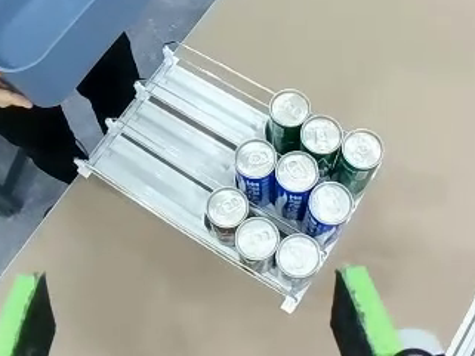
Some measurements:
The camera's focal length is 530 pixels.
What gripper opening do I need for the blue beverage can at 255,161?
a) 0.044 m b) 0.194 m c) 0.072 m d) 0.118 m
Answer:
a
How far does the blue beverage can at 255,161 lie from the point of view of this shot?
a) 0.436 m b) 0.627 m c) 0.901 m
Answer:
b
